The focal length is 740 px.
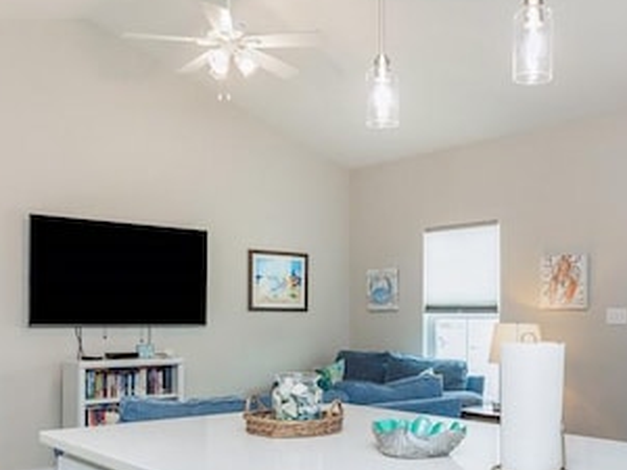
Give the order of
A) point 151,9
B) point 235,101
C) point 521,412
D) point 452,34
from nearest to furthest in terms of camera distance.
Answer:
point 521,412 → point 452,34 → point 151,9 → point 235,101

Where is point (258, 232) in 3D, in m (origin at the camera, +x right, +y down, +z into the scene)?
(-0.49, -0.01, 6.95)

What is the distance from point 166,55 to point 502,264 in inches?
128

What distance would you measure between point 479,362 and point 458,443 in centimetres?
467

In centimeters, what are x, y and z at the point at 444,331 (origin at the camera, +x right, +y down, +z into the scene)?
(119, 87, 664)

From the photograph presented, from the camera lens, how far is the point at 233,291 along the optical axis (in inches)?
265

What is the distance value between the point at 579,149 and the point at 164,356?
3.61m

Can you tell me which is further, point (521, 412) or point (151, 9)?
point (151, 9)

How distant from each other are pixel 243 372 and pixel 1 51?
315cm

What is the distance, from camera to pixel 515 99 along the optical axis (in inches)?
214

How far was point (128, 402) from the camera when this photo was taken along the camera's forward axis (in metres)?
3.47

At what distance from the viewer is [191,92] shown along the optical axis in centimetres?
667

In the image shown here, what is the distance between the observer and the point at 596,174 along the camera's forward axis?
5.38 meters

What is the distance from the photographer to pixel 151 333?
20.4 ft

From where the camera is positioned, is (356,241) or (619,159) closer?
(619,159)

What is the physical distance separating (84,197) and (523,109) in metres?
3.42

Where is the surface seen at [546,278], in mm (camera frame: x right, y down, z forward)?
(1807, 338, 5621)

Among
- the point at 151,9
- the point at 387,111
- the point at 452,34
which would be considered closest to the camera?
the point at 387,111

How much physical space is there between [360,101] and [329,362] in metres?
2.57

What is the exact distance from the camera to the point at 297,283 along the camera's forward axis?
7.15 metres

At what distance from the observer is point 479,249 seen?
633 cm

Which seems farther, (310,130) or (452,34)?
(310,130)

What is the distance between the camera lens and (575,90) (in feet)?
16.9
